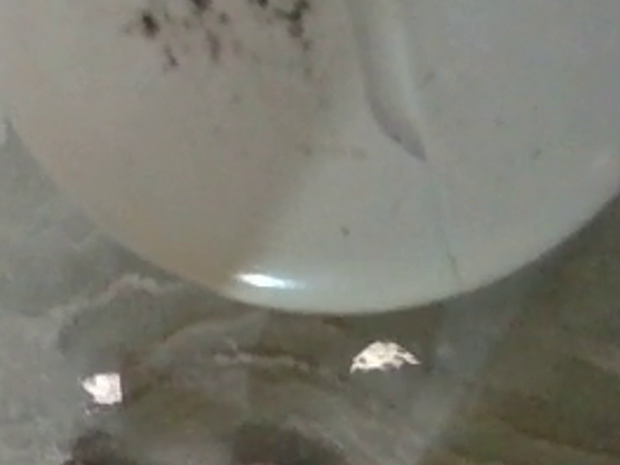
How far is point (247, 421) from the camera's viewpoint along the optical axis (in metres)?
0.094

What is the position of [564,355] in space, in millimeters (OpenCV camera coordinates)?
(22, 11, 83)

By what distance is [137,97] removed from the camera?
5.9 centimetres

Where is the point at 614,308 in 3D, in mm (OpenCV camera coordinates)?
(25, 6, 80)

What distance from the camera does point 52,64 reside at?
0.060 meters

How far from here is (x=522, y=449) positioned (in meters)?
0.088

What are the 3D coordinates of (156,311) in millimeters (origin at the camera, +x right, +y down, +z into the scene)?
(-16, 8, 91)

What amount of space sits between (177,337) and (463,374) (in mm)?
28

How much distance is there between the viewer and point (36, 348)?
97 mm

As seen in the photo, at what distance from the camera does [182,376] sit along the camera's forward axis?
0.094 meters

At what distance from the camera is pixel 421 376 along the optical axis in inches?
3.43

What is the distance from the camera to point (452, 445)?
9.0cm

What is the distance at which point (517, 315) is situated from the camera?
82mm

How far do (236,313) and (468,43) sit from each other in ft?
0.142

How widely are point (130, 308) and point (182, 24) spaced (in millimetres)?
43

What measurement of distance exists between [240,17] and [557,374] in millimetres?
46
